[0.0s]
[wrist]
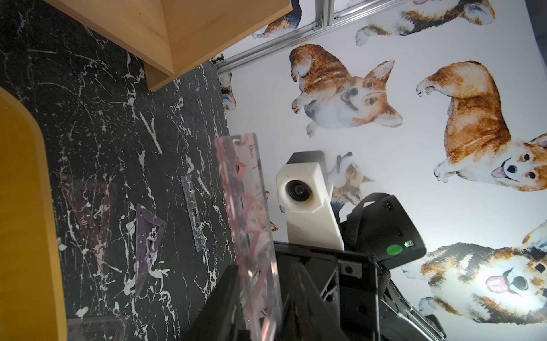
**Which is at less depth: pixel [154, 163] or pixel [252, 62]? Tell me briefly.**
Closer: pixel [154, 163]

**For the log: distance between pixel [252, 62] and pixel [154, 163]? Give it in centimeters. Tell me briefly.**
About 54.7 cm, straight-line.

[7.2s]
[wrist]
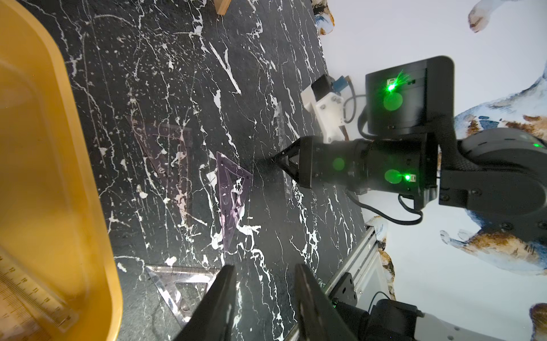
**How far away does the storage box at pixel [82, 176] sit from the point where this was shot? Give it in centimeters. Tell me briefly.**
The depth is 12.3 cm.

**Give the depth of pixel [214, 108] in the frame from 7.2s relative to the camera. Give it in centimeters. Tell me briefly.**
It's roughly 27.1 cm from the lens.

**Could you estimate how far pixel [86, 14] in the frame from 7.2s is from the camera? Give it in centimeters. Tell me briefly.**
It's roughly 19.0 cm from the lens.

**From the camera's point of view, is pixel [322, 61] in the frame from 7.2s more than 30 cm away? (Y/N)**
Y.

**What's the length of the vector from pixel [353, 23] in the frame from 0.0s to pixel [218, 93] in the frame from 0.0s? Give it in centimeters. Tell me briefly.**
That's roughly 49.7 cm.

